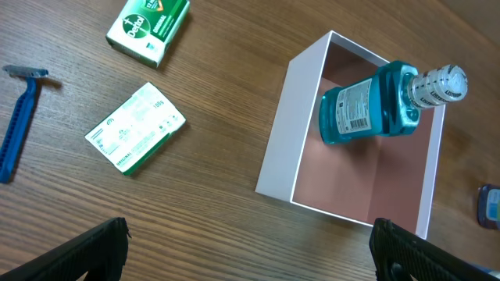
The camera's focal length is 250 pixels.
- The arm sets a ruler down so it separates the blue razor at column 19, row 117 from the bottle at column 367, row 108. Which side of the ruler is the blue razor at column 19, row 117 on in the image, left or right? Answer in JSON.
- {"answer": "left"}
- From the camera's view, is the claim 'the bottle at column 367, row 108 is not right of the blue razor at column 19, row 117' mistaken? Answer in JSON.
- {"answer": "yes"}
